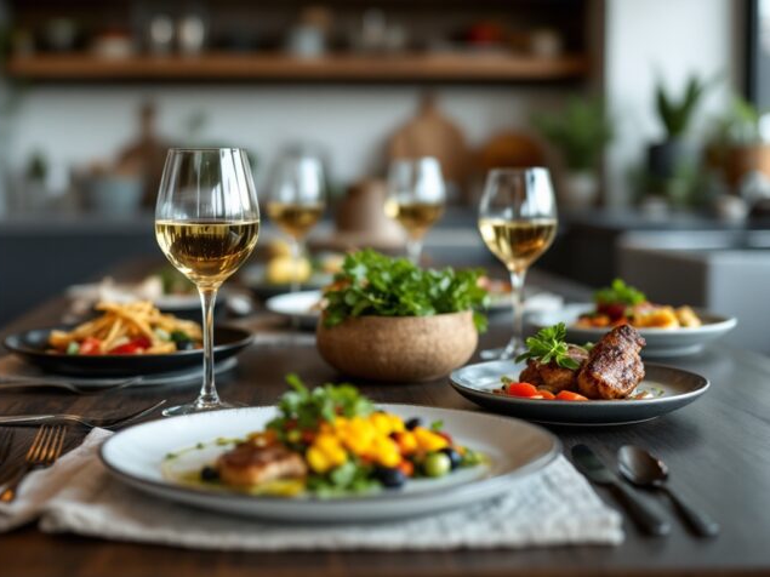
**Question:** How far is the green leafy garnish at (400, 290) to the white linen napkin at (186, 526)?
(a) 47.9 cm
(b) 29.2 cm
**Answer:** (a)

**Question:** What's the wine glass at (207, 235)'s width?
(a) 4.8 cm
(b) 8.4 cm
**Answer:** (b)

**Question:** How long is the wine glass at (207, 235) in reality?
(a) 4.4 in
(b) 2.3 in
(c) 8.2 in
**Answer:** (c)

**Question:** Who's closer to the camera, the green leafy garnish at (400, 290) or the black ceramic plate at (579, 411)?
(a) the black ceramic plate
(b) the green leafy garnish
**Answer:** (a)

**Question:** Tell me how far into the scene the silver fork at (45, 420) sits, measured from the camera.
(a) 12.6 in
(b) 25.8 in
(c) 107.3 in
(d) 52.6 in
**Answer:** (d)

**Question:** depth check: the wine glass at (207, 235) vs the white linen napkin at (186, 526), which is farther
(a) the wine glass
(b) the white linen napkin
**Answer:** (a)

